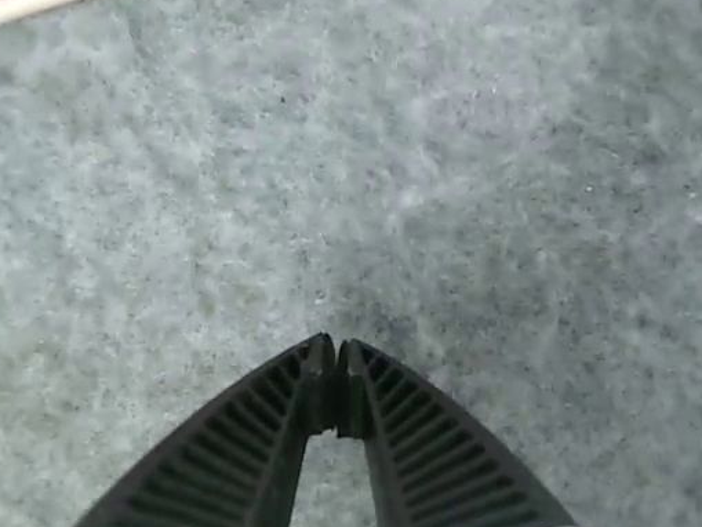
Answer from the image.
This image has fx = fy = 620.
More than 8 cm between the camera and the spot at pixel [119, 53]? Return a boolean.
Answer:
True
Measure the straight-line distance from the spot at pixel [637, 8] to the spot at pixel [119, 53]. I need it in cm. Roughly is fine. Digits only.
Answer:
12
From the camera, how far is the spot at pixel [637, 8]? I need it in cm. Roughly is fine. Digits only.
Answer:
14
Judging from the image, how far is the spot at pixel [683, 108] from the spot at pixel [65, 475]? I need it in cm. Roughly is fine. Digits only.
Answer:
16
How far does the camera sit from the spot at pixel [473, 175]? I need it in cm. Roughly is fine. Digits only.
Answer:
14
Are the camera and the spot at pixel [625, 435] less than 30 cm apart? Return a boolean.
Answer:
True
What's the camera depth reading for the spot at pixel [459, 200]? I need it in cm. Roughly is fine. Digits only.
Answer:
14
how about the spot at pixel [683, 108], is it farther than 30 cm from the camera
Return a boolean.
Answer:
False
